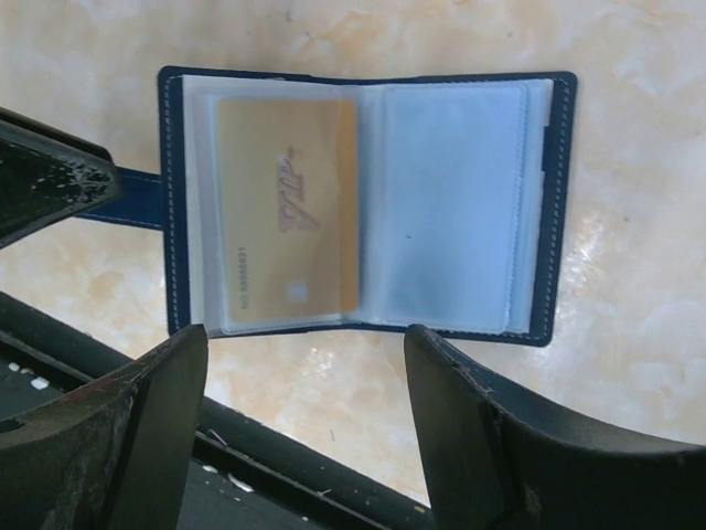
> Looking at this photo, which direction (right or left) should the gripper shift to avoid the card holder located at (451, 199)?
Left
> To reach the gold credit card located at (289, 210), which way would the card holder located at (451, 199) need to slide across the image, right or left?
Left
